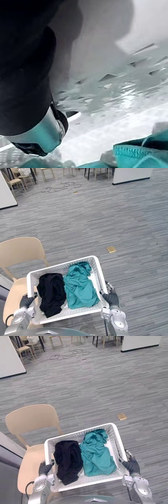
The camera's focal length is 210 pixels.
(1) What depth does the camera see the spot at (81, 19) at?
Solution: The spot at (81, 19) sits about 0.074 meters away.
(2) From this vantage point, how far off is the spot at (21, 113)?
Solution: Estimated at 0.066 meters.
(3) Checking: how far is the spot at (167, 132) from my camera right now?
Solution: I'd say 0.168 meters.
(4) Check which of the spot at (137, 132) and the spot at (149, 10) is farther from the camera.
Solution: The spot at (137, 132), it's more distant.
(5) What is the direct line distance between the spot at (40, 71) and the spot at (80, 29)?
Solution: roughly 0.025 meters
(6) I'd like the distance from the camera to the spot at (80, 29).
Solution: I'd estimate 0.076 meters.
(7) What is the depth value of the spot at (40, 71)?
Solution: Depth: 0.060 meters.
